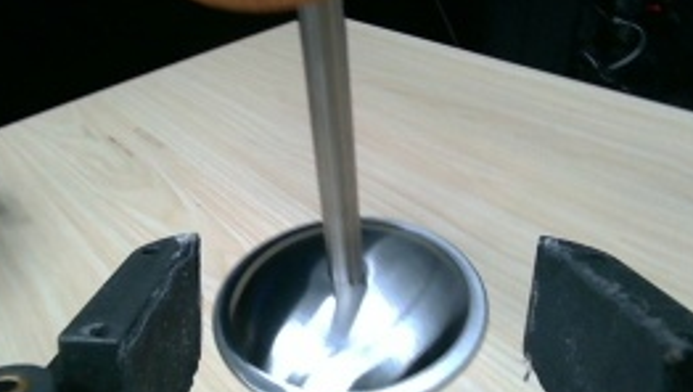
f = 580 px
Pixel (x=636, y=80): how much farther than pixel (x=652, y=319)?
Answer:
Looks like 63.7 inches.
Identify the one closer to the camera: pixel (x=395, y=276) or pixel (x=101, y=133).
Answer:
Pixel (x=395, y=276) is in front.
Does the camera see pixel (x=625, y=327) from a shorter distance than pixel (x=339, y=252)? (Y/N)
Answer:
Y
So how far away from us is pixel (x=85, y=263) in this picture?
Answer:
Depth: 14.1 inches.
